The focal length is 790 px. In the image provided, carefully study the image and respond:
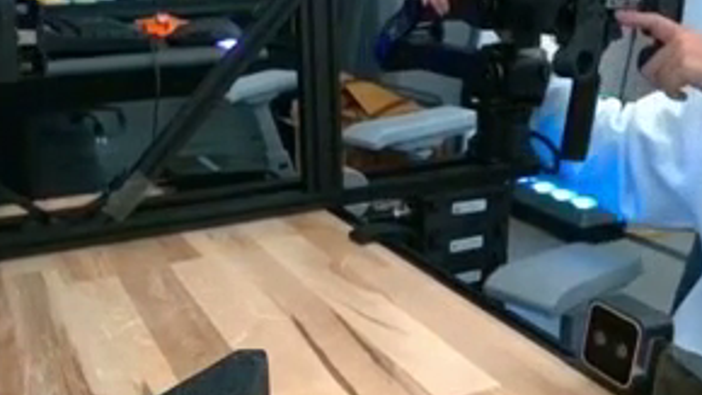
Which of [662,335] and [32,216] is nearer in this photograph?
[662,335]

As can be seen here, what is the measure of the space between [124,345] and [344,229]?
0.28m

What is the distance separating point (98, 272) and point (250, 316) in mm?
175

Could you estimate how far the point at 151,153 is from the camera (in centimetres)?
75.3

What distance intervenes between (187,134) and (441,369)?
1.260 feet

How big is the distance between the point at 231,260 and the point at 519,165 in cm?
31.2

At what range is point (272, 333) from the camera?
55.1 cm

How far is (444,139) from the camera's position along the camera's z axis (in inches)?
38.49

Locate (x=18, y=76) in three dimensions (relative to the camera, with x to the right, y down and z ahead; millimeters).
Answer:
(-229, -83, 552)

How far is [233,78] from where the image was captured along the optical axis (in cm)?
76.8

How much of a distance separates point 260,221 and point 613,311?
43.8 cm

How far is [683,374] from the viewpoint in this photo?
0.299 feet

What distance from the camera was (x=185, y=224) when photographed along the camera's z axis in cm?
77.7

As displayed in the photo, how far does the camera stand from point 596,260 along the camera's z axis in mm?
672

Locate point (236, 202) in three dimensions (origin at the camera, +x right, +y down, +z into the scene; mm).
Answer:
(-117, 6, 808)

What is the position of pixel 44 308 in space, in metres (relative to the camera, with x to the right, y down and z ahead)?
(-0.237, 0.087, 0.608)

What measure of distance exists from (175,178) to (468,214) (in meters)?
0.31

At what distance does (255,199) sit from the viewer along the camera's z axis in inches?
31.81

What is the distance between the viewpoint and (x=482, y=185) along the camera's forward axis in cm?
79.3
